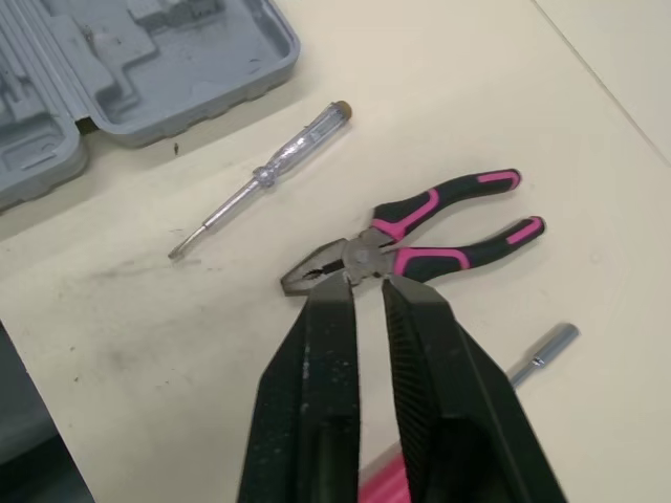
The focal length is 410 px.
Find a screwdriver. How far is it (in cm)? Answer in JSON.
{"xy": [337, 115], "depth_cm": 23.6}
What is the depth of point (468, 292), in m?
0.232
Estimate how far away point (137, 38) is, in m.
0.229
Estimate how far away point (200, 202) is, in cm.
22.3
